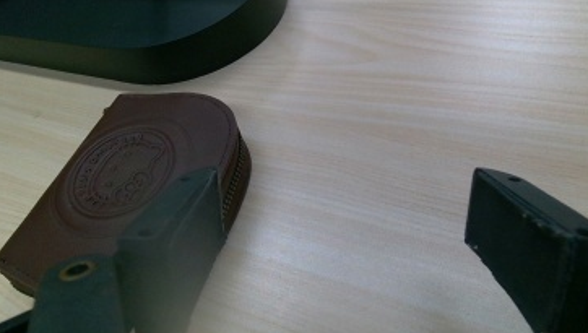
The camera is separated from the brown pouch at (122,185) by 155 millimeters.
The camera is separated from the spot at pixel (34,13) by 315 millimeters.
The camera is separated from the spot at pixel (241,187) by 165 millimeters.
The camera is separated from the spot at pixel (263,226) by 161 millimeters.
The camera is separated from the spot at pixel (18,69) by 272 millimeters.
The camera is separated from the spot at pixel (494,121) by 167 millimeters.
